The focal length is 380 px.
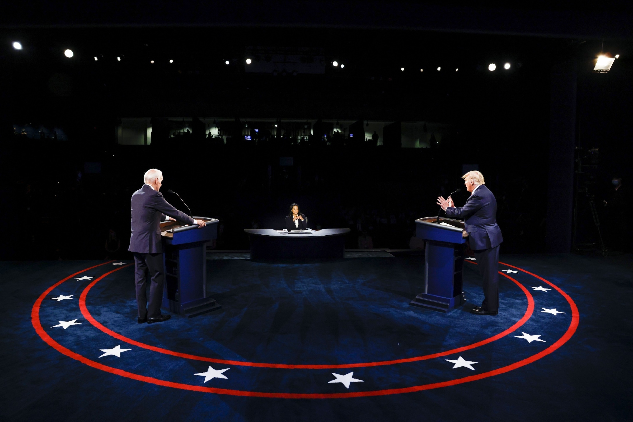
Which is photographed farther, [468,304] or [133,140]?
[133,140]

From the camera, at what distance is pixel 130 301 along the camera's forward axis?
5.57 m

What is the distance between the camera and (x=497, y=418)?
2771mm

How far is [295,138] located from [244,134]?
241 inches

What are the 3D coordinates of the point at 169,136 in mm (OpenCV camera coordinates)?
(-6126, -3095, 15867)

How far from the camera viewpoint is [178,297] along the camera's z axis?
4930mm

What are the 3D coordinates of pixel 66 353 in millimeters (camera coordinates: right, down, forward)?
(-2523, 1434, 3850)

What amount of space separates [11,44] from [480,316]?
1064 centimetres

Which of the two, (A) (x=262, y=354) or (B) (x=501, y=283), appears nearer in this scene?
(A) (x=262, y=354)

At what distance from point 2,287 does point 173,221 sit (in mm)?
3518

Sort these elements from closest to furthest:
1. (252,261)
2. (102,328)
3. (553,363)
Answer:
1. (553,363)
2. (102,328)
3. (252,261)

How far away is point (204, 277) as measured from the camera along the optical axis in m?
5.22

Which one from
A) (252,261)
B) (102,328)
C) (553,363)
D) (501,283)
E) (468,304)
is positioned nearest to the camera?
(553,363)

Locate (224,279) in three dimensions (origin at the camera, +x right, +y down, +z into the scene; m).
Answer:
(-1.64, 1.23, 6.82)

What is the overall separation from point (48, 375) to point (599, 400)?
15.2 feet

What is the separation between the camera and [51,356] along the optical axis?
377 centimetres

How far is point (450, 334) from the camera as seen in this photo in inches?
173

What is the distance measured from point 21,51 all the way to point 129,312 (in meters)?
7.42

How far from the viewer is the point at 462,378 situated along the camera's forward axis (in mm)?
3357

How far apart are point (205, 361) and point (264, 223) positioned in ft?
30.0

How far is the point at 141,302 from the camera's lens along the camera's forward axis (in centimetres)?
467

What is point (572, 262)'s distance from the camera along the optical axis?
8289mm

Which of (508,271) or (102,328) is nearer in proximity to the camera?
(102,328)
